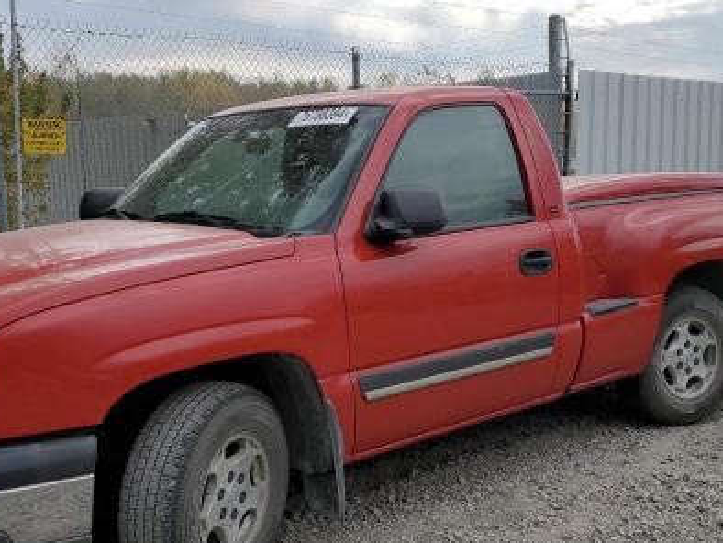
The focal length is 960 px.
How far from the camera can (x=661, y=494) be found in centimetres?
442

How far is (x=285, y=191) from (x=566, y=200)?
163 centimetres

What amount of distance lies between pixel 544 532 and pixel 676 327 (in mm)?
1869

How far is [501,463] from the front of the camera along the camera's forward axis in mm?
4870

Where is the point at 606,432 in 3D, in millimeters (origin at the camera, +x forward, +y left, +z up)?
(5382, -1372, -900)

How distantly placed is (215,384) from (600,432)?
9.09ft

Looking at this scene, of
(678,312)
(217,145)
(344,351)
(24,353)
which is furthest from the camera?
(678,312)

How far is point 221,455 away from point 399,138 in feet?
5.14

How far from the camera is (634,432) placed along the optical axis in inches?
212

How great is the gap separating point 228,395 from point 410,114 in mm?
1538

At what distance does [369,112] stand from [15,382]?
1961 mm

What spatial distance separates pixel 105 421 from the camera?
10.8 ft

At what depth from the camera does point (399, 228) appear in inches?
148

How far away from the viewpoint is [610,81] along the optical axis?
12.5 meters

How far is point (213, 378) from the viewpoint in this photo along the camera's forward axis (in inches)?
137

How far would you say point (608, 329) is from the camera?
16.0 feet

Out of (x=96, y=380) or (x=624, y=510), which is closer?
(x=96, y=380)

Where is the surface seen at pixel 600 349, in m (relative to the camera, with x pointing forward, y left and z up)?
(4.86, -1.20, -0.39)

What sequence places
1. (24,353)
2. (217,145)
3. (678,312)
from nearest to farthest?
1. (24,353)
2. (217,145)
3. (678,312)

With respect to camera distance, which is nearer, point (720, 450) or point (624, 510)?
point (624, 510)

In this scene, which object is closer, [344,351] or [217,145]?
[344,351]

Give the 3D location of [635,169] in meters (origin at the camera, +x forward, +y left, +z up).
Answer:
(13.30, -3.72, 1.37)
